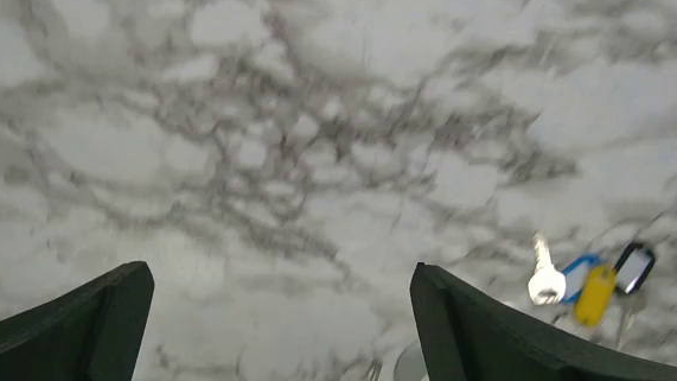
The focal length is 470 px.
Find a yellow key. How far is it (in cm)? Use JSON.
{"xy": [601, 280], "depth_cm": 34.4}
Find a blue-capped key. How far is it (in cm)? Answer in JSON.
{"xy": [577, 270], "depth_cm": 34.9}
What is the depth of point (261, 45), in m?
0.339
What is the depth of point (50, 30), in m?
0.321
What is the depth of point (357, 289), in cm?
32.7
